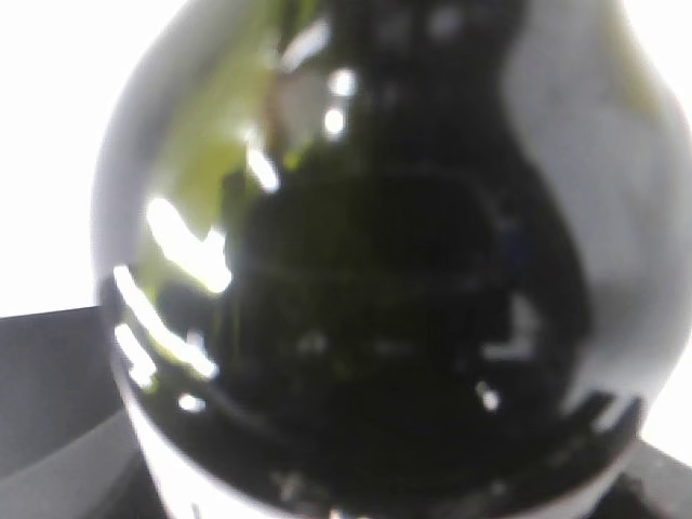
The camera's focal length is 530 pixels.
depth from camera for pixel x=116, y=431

82 millimeters

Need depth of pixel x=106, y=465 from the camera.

72 millimeters

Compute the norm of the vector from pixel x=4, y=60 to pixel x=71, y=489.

381 millimeters

